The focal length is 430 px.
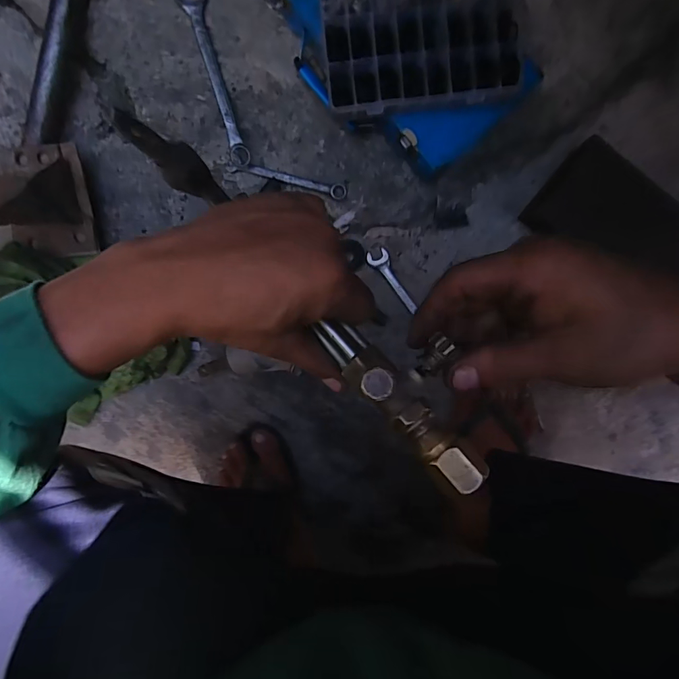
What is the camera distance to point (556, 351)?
21.4cm

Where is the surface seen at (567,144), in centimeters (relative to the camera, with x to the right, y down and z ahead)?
(29.1, -25.0, 57.8)

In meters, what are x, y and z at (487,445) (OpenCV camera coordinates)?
(0.185, 0.134, 0.552)

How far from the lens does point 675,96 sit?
0.579 metres

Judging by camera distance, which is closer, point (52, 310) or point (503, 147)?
point (52, 310)

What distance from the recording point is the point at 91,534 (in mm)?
231

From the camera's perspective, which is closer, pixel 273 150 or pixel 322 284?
pixel 322 284

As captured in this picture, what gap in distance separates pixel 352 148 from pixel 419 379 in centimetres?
40.0

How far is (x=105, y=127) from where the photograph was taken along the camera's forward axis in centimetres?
55.4

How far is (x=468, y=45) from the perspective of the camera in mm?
449

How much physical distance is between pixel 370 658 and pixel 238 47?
0.625 m

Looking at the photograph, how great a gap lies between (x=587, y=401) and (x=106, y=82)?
0.773 m

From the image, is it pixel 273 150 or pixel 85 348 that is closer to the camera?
pixel 85 348

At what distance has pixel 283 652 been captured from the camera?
0.253 meters

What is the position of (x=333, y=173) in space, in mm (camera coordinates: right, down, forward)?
(-10, -212, 553)

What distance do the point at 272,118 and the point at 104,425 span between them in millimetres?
477

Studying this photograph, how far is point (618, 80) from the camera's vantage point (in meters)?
0.572

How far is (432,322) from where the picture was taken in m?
0.236

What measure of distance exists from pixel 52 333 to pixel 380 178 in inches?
17.56

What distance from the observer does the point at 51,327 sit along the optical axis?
19.2 centimetres

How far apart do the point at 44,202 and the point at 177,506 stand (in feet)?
1.200
